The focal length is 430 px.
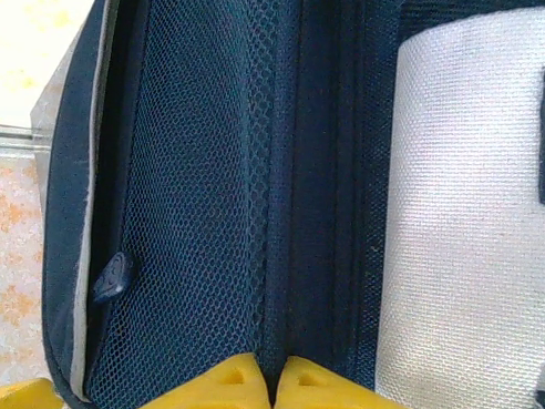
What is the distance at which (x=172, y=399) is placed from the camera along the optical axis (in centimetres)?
7.1

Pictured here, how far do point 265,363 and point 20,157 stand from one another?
74.2 centimetres

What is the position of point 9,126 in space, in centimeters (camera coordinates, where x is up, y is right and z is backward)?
(12.1, -41.0, -67.7)

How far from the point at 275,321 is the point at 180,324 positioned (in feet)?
0.137

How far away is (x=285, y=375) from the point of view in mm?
80

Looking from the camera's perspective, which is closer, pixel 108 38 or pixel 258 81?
pixel 258 81

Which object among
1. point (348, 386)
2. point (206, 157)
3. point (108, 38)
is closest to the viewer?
point (348, 386)

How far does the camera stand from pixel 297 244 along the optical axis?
10.1cm

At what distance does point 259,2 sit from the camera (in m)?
0.105

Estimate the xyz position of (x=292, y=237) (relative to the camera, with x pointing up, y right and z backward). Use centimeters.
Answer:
(-0.8, 0.5, -9.9)

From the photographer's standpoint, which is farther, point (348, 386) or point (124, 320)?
point (124, 320)

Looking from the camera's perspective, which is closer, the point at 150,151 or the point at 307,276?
the point at 307,276

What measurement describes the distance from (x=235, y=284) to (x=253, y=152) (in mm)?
35

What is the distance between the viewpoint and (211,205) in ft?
0.405

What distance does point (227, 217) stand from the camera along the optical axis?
11.9 cm

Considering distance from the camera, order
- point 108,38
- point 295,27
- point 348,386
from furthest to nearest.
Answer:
point 108,38 → point 295,27 → point 348,386

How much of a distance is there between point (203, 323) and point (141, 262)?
0.114 ft

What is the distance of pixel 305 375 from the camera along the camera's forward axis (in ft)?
0.267

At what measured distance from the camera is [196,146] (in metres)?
0.133

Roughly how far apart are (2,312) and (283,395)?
68.2 cm

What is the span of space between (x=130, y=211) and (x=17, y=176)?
652 millimetres

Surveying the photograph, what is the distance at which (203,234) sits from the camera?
0.123m

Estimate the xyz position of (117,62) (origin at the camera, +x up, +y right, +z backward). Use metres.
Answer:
(0.051, -0.055, -0.157)
